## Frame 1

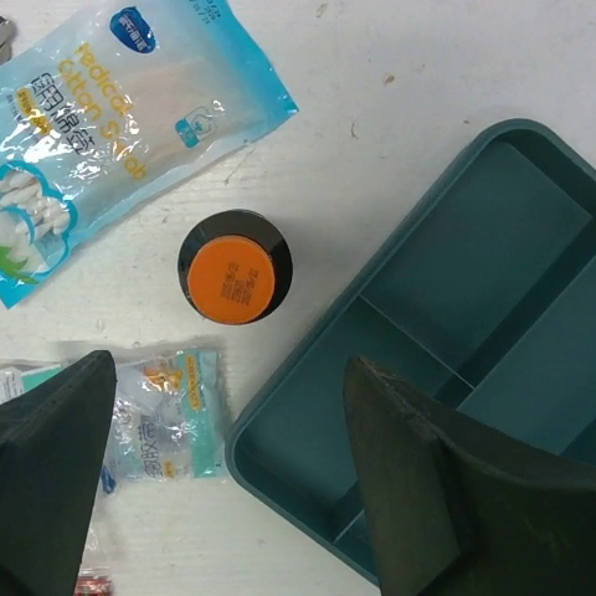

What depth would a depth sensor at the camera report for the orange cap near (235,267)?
174 millimeters
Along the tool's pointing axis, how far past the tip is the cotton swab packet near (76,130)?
129 millimeters
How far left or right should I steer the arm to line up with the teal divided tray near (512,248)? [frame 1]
140 millimeters right
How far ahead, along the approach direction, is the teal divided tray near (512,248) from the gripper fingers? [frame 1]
108 millimeters
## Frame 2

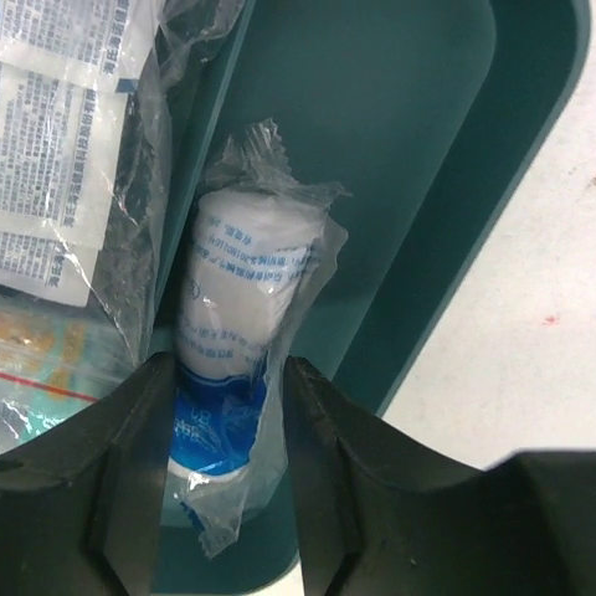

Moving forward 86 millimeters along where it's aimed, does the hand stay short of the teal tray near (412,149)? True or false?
false
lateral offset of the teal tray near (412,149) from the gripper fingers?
52 millimeters right
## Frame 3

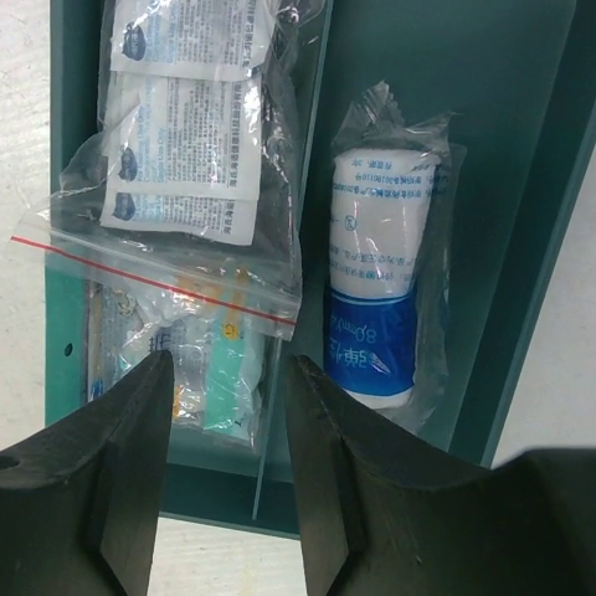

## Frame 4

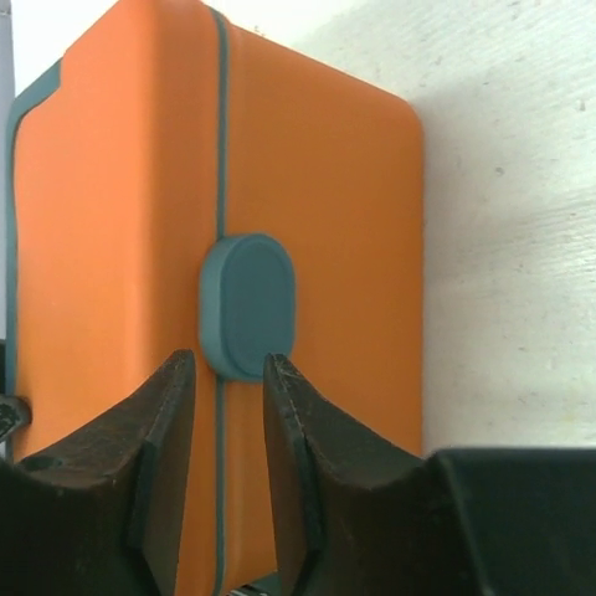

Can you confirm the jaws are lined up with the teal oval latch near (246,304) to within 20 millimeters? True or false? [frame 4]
true
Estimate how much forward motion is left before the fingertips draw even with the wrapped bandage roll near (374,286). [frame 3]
26 millimeters
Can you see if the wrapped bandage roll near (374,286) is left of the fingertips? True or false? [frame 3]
false
